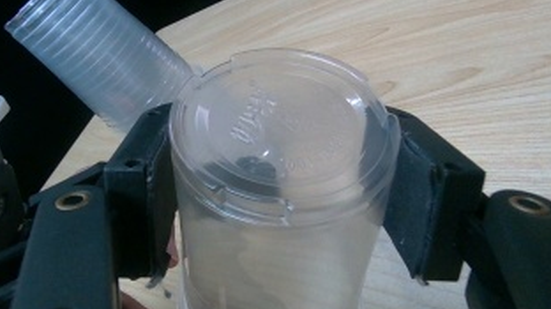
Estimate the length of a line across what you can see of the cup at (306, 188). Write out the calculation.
Real span ≈ 5.0 cm
Edges: (177, 188), (389, 188)
Span in pixels = 389 - 177 = 212 px
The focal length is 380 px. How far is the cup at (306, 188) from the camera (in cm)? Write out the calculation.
Depth = focal length * real span / span in pixels = 380 * 5.0 / 212 = 9.0 cm
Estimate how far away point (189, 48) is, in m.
0.565
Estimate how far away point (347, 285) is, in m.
0.105
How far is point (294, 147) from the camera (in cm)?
9.2
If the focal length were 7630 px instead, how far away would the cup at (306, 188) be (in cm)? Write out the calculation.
Depth = focal length * real span / span in pixels = 7630 * 5.0 / 212 = 180.0 cm
